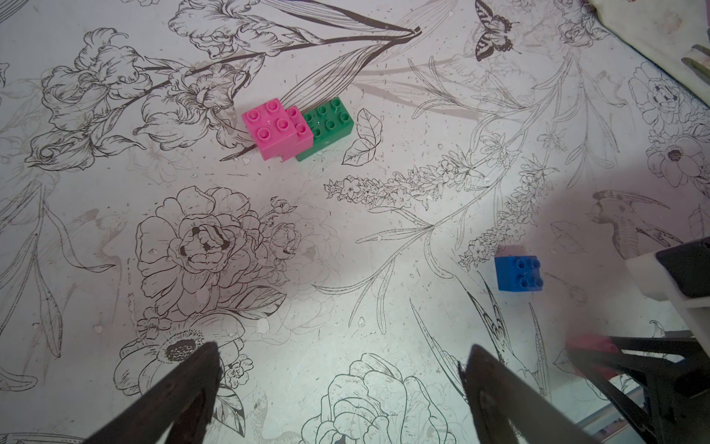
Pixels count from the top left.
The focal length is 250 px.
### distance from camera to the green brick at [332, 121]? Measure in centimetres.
Roughly 23.7 centimetres

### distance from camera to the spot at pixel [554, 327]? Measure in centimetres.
Roughly 25.4 centimetres

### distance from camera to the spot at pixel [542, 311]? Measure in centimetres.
Roughly 25.6 centimetres

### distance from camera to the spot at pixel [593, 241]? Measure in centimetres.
Roughly 28.0 centimetres

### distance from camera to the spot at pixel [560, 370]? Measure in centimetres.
Roughly 24.7 centimetres

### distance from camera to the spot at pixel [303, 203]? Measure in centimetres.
Roughly 24.1 centimetres

